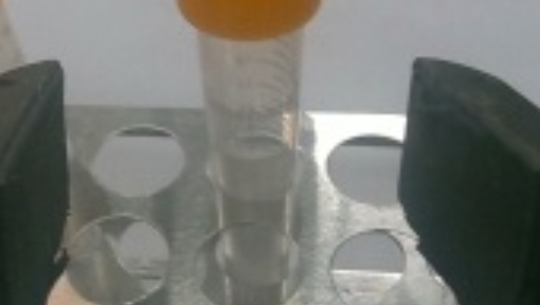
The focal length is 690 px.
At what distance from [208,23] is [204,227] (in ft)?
0.146

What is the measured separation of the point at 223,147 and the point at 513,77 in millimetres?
172

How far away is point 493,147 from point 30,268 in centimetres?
5.8

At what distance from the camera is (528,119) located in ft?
0.296

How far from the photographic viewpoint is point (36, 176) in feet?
0.274

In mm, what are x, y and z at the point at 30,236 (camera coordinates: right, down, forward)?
(-29, 10, 81)

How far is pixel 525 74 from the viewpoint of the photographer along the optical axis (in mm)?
260

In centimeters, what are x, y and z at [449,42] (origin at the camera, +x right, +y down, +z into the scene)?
(6.7, -4.2, 27.1)

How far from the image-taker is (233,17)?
0.091 metres

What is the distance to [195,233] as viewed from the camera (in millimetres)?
124

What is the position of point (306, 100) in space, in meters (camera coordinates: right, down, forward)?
(0.012, -0.019, 0.252)

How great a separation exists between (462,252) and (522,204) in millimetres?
15

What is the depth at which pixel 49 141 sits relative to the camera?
0.089 meters

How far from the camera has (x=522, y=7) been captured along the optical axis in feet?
0.937

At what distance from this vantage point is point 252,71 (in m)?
0.101

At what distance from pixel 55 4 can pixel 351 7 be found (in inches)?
4.94

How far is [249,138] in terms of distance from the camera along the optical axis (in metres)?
0.114
